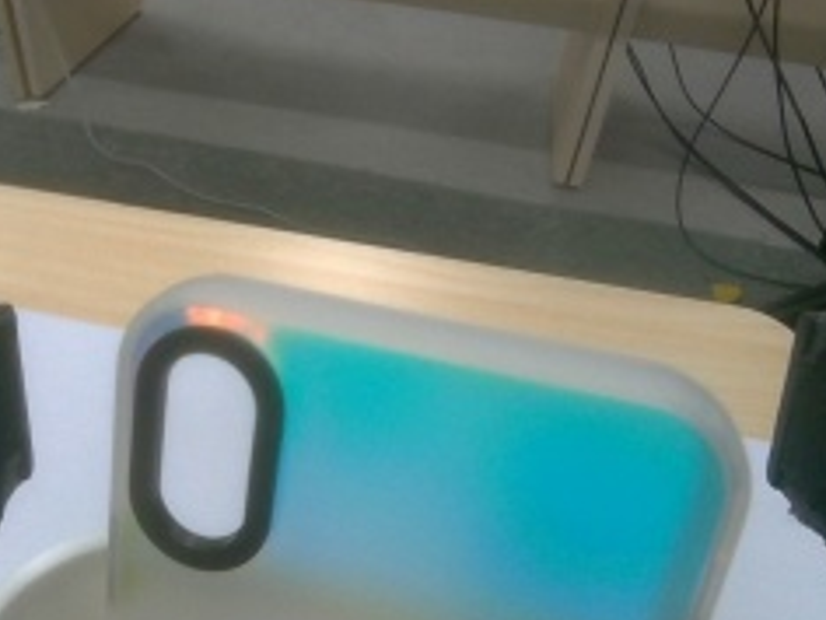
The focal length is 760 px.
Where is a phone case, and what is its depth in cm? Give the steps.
Location: (481, 488)
Edges: (117, 486), (747, 486)
Size in the image = 747 - 117 = 630 px
True size ≈ 7.5 cm
Depth = focal length * true size / size in the image = 760 * 7.5 / 630 = 9.0 cm
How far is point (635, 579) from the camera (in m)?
0.09
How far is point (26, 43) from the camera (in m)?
1.61
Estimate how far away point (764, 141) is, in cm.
169.6
